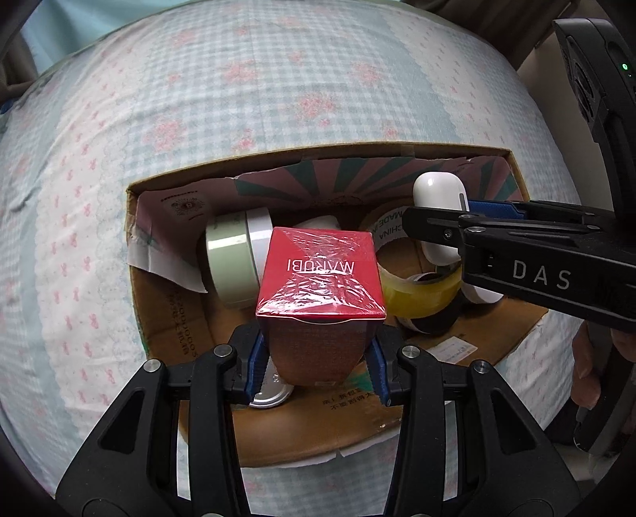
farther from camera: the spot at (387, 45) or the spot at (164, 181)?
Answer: spot at (387, 45)
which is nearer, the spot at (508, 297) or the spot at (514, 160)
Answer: spot at (514, 160)
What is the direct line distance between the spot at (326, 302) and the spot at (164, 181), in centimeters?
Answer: 11.0
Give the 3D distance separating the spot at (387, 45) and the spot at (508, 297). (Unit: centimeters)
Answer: 41.2
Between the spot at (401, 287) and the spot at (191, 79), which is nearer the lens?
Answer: spot at (401, 287)
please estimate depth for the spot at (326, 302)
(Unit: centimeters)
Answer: 7.4
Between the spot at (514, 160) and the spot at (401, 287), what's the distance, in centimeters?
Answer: 17.4
